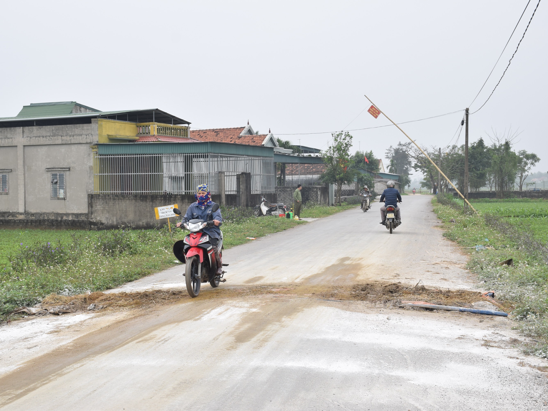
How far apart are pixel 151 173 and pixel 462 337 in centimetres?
2004

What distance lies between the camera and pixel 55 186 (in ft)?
87.4

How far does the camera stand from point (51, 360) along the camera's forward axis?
502 cm

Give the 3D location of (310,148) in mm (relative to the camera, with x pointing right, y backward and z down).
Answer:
(3893, -54180, -6096)

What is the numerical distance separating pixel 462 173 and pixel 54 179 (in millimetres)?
50404

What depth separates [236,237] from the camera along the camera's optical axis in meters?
16.8

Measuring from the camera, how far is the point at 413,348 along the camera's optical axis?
509 centimetres

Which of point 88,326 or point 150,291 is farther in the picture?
point 150,291

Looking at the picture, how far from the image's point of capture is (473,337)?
18.1ft

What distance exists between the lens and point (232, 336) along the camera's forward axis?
552 centimetres

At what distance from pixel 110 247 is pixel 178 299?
20.0ft

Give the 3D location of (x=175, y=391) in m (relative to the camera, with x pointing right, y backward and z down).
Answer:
(-0.79, -4.06, 1.50)

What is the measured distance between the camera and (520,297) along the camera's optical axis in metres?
7.08

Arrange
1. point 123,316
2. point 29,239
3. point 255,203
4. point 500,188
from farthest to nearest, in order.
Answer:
point 500,188 > point 255,203 > point 29,239 > point 123,316

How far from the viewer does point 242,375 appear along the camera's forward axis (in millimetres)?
4390

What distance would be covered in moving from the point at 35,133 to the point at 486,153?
5508cm

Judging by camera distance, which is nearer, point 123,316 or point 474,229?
point 123,316

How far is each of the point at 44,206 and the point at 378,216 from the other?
58.5 feet

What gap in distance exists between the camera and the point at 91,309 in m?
7.34

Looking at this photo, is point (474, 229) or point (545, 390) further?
point (474, 229)

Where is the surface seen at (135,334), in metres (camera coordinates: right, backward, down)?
(-1.59, -5.75, 1.48)

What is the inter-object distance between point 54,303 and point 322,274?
4700mm

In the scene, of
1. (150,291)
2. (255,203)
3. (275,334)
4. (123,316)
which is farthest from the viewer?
(255,203)
